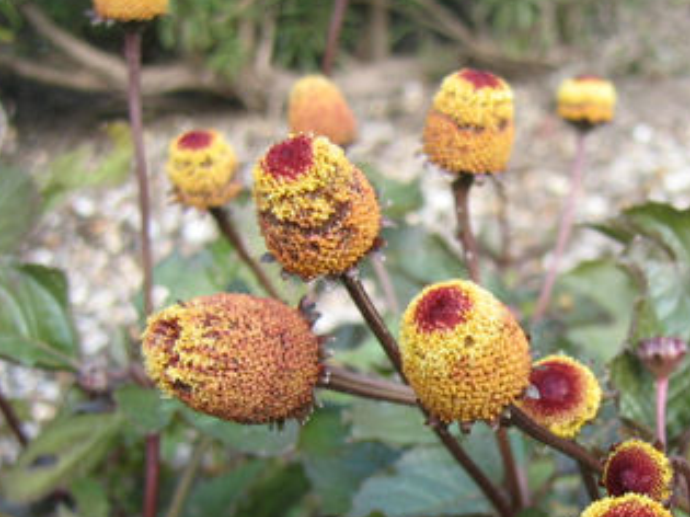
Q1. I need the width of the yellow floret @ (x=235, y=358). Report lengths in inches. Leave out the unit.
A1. 0.6

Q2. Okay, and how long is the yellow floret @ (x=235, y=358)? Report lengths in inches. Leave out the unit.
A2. 0.9

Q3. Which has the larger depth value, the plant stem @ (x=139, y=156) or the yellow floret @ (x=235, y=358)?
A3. plant stem

